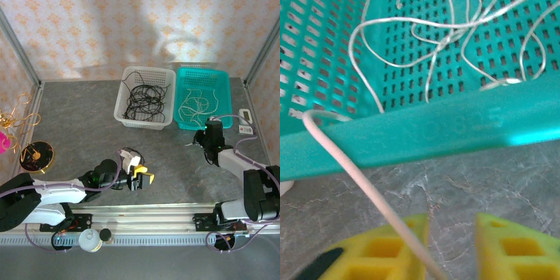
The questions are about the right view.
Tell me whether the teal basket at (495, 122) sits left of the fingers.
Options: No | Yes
No

